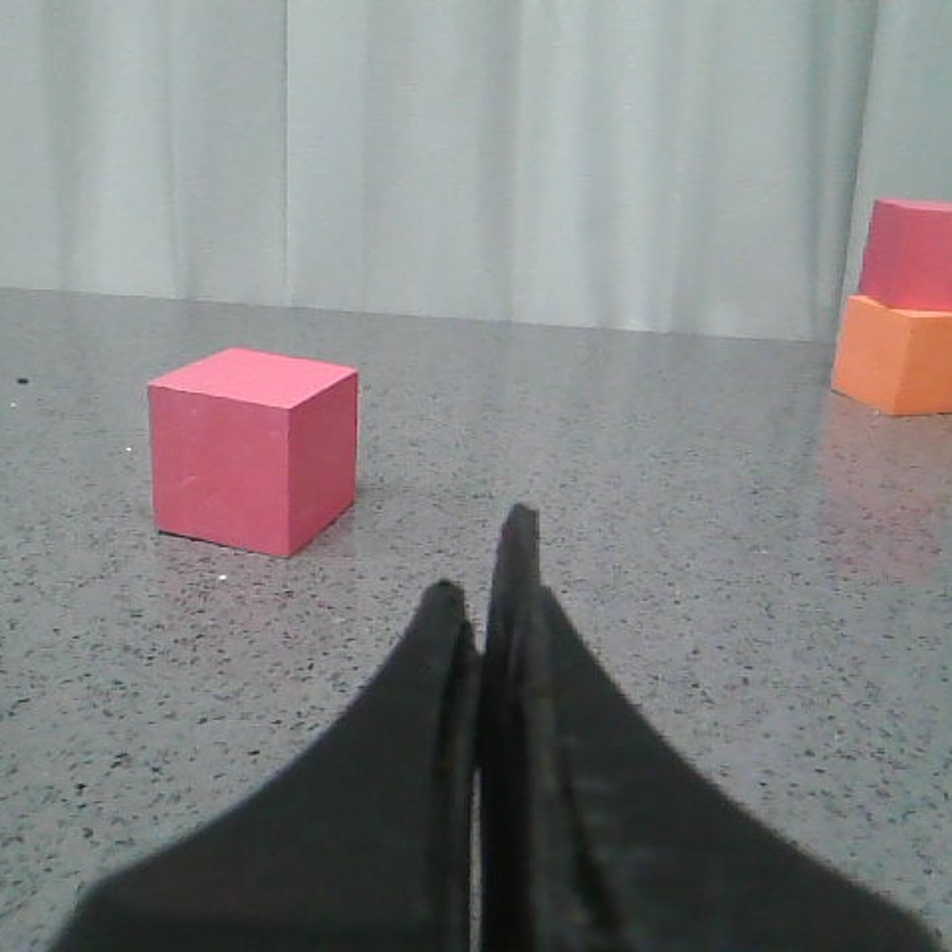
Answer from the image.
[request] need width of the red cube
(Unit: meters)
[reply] about 0.080 m
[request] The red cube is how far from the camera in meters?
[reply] about 0.358 m
